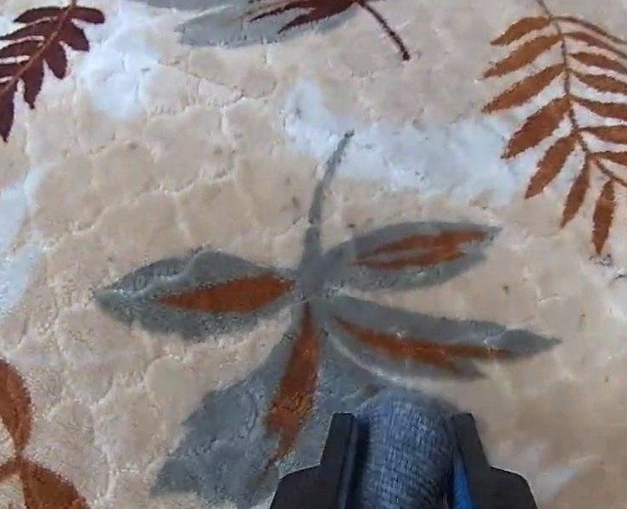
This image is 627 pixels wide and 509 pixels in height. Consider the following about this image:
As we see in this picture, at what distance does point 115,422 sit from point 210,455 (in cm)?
3.6

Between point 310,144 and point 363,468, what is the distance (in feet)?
0.462

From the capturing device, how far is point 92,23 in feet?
0.760

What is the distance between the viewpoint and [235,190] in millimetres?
201

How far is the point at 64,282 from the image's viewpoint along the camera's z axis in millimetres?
184

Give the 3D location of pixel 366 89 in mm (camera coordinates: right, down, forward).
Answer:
(22, -74, 224)

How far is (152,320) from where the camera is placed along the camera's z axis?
0.593 feet

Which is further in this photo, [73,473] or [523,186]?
[523,186]

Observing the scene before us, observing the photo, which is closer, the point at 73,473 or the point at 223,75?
the point at 73,473

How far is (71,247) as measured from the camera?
189mm

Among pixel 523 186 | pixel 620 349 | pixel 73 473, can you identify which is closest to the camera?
pixel 73 473

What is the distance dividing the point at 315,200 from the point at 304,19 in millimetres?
102

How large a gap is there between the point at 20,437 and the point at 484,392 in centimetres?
17.2

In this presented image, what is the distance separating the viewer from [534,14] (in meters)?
0.250

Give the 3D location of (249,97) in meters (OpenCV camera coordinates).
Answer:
(-0.029, -0.067, 0.218)

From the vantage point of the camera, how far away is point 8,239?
0.619ft

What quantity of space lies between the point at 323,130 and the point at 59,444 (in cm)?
15.9

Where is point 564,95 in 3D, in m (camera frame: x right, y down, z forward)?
(0.122, -0.082, 0.229)

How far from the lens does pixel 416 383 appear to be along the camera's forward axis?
0.586 feet

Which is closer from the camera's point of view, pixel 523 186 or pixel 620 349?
pixel 620 349

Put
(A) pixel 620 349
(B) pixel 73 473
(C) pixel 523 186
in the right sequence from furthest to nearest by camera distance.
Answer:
(C) pixel 523 186 → (A) pixel 620 349 → (B) pixel 73 473

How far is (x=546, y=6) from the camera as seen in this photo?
25.5 centimetres

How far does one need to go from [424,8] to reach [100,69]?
0.165 metres
